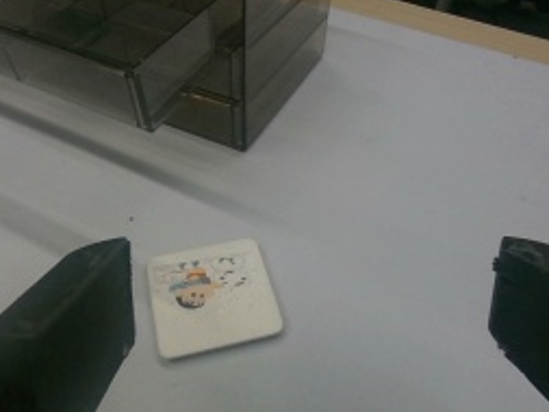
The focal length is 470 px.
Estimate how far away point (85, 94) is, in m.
0.21
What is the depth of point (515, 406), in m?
0.20
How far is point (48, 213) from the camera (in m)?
0.26
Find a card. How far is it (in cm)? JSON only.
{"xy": [215, 298], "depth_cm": 22.8}
